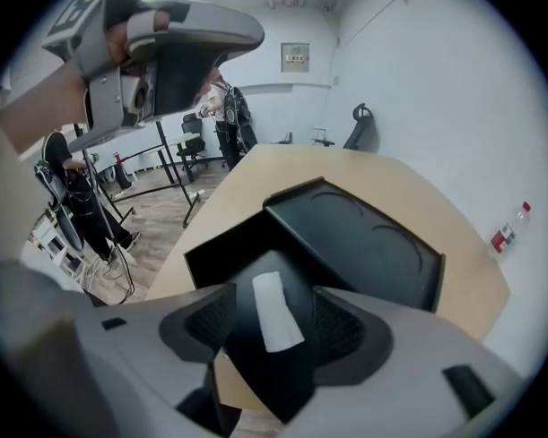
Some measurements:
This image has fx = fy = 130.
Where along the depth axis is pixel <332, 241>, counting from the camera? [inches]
~6.3 inches
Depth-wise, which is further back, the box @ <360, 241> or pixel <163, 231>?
pixel <163, 231>
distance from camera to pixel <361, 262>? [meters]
~0.133 meters
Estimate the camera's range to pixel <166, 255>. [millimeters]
~1141 millimeters
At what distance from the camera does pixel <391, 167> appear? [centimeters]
~57.6 centimeters
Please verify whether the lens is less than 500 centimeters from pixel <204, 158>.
yep
